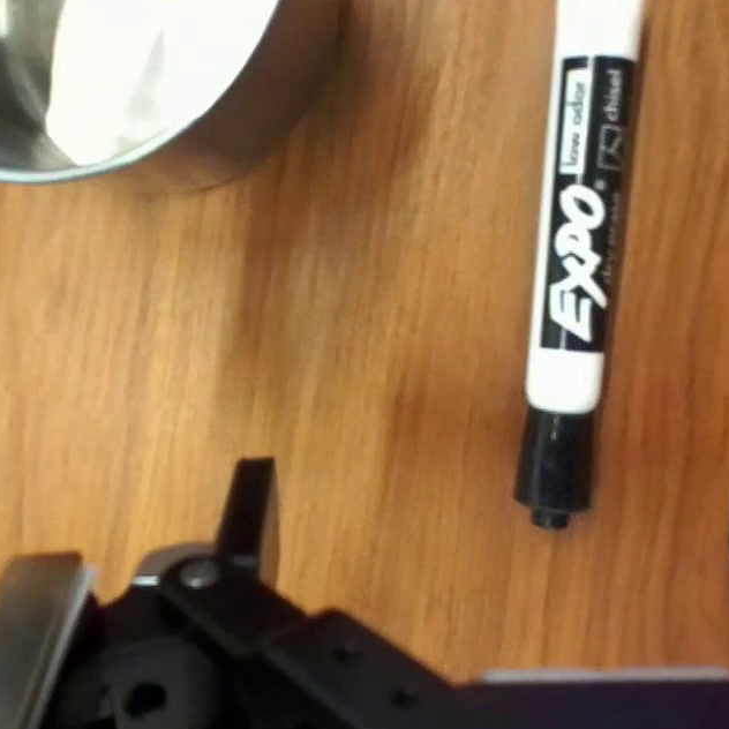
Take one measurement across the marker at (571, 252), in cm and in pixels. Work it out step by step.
True size ~ 1.8 cm
Endpoints: (538, 250), (621, 257)
Size in pixels = sqrt((621 - 538)**2 + (257 - 250)**2) = 83 px
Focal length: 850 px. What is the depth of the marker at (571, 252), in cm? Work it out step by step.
Depth = focal length * true size / size in pixels = 850 * 1.8 / 83 = 18.4 cm
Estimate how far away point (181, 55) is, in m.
0.210
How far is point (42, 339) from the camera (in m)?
0.226
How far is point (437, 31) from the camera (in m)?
0.199
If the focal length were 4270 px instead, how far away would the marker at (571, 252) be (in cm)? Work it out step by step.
Depth = focal length * true size / size in pixels = 4270 * 1.8 / 83 = 92.6 cm
